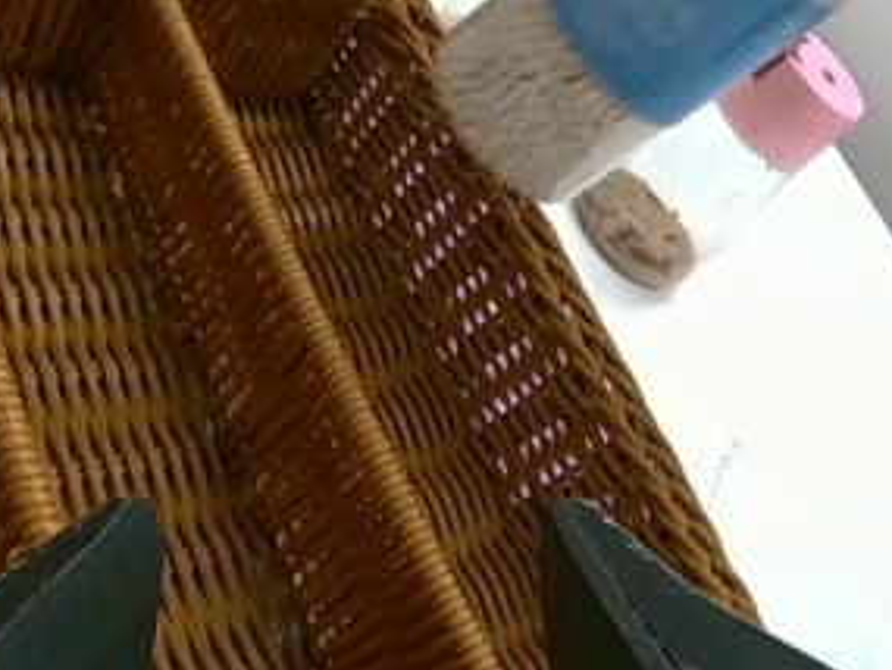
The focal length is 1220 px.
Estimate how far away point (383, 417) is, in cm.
36.1
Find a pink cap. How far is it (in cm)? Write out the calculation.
Pixel: (793, 108)
Edge pixels: (743, 143), (845, 69)
Apparent span = sqrt((845 - 743)**2 + (143 - 69)**2) = 126 px
Physical span ~ 5.0 cm
Distance = focal length * physical span / apparent span = 1220 * 5.0 / 126 = 48.4 cm
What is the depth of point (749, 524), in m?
0.469
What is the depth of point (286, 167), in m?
0.399
